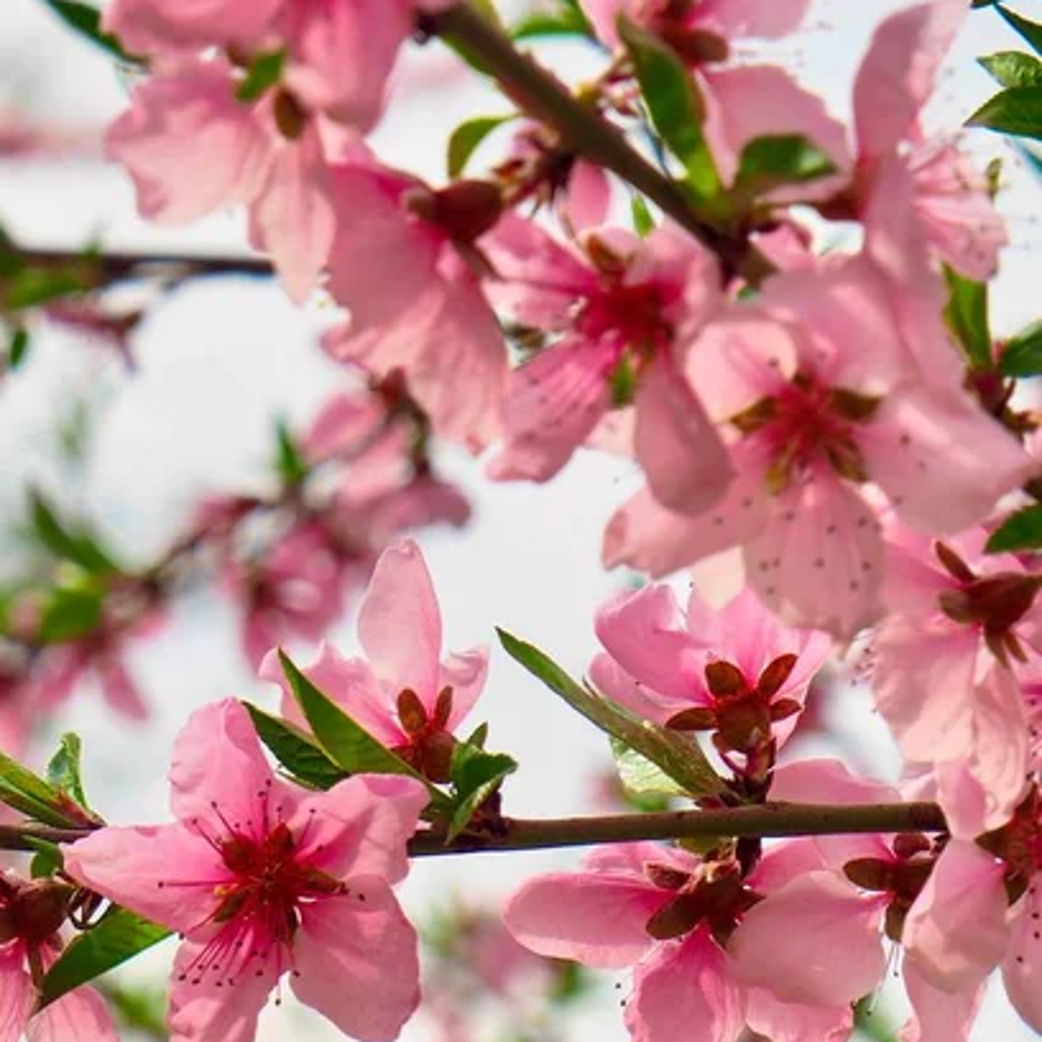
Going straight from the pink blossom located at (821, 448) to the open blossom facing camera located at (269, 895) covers 7 cm.
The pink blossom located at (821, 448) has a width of 3 cm.
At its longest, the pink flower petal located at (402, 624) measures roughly 2 cm.
